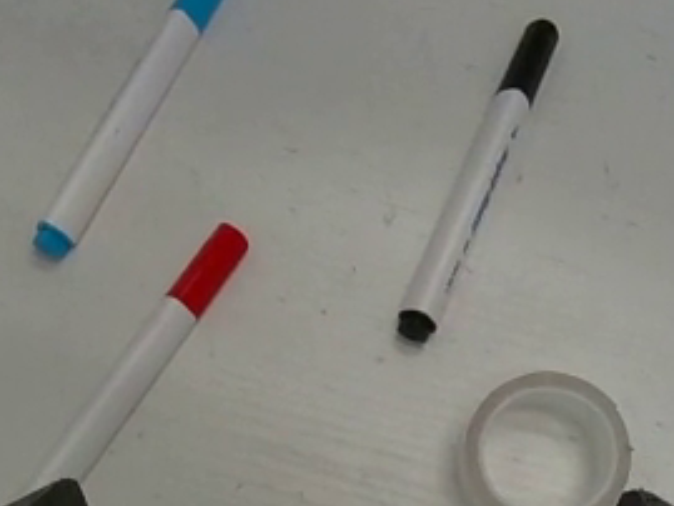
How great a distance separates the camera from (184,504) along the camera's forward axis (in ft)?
0.967

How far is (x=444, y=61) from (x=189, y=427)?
6.06 inches

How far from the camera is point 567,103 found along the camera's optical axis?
0.348m

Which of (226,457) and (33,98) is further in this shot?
(33,98)

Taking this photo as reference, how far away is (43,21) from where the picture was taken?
0.353 m

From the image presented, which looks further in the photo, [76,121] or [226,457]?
[76,121]

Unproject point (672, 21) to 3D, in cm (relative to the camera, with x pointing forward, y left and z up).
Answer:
(36.2, -12.1, 8.2)

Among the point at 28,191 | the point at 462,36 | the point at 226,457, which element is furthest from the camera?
the point at 462,36

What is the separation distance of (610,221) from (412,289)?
0.074m

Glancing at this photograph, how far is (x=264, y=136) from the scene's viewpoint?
340 mm

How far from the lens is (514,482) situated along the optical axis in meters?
0.298

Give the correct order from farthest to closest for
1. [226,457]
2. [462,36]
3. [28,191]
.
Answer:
[462,36], [28,191], [226,457]

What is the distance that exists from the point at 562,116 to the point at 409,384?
110 millimetres

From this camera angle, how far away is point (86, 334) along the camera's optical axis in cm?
31.4

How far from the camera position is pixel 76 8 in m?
0.356

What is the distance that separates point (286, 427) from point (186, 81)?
12.4 cm

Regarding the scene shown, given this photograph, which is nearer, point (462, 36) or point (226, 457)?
point (226, 457)

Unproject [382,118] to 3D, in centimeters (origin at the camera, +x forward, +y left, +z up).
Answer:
(34.4, -1.6, 4.4)

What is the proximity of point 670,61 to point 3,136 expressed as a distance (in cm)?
23.1

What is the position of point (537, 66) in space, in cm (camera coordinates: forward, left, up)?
(34.5, -6.9, 6.2)

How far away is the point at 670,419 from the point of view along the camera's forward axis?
308 mm

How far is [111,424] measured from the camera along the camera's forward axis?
11.83 inches

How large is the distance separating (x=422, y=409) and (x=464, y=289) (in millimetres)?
43
